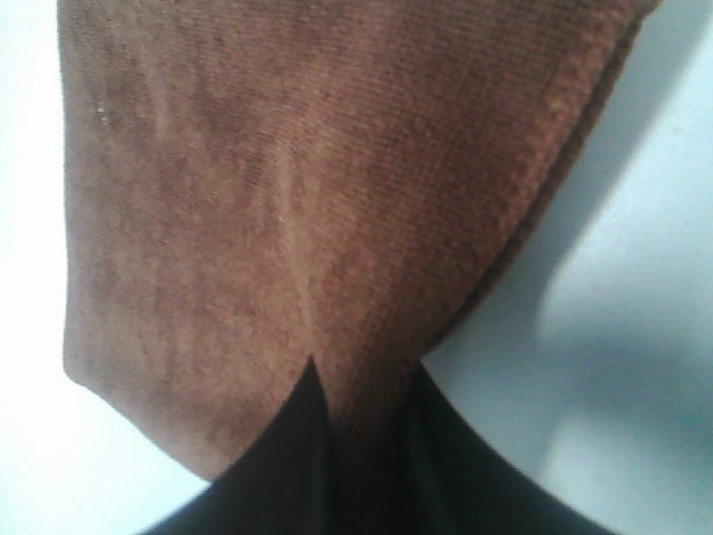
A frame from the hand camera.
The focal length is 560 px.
[request] Give the depth of point (x=455, y=149) relative to the camera.
A) 4.5 centimeters
B) 9.6 centimeters
[reply] B
[request] Give the depth of the towel near (x=301, y=191) relative to the camera.
A) 12.0 centimeters
B) 6.8 centimeters
[reply] A
[request] Give the depth of point (x=433, y=449) relative to the camera.
A) 26.9 centimeters
B) 11.9 centimeters
C) 8.0 centimeters
D) 17.9 centimeters
[reply] C
[request] Give the depth of point (x=187, y=319) relative to the camera.
A) 8.7 centimeters
B) 51.3 centimeters
C) 28.4 centimeters
D) 15.7 centimeters
[reply] D
